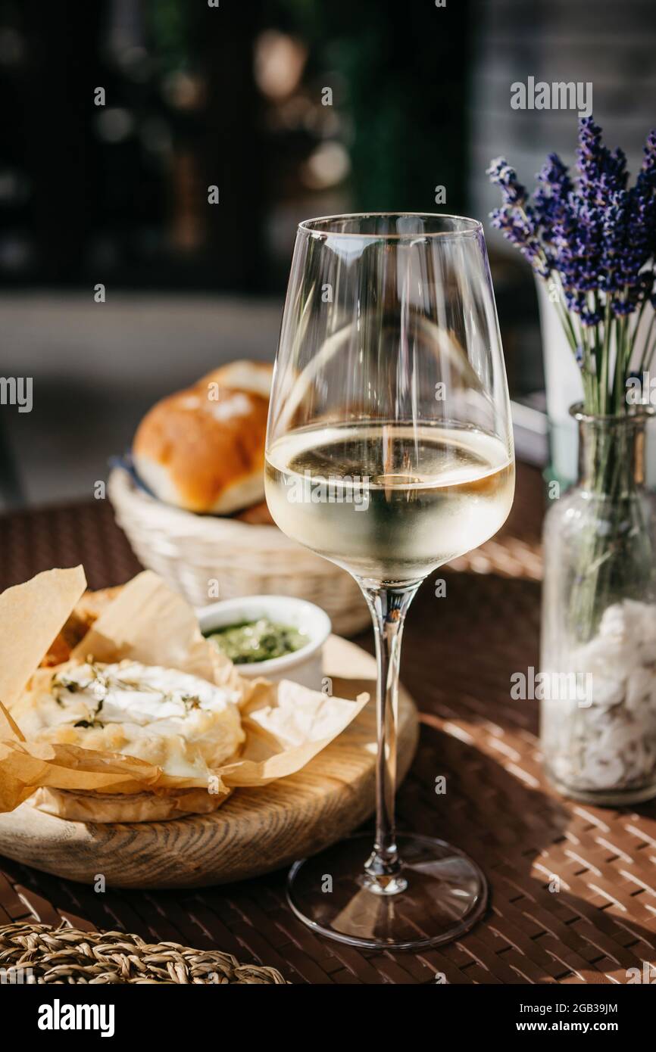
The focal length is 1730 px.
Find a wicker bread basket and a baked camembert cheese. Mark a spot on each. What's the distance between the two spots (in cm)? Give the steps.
Wicker bread basket: at (229, 555), depth ≈ 76.9 cm
Baked camembert cheese: at (134, 714), depth ≈ 60.5 cm
Gap in the image plane ≈ 5.8 cm
Depth gap = 76.9 − 60.5 = 16.4 cm
Straight-line distance = √(gap in the image plane² + depth gap²) = √(5.8² + 16.4²) = 17.4 cm
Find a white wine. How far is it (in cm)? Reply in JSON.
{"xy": [388, 494], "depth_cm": 54.2}
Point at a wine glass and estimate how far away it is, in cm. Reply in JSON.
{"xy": [386, 502], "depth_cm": 54.3}
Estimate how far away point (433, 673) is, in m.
0.73
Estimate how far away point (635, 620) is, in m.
0.62
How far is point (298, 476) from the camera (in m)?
0.56
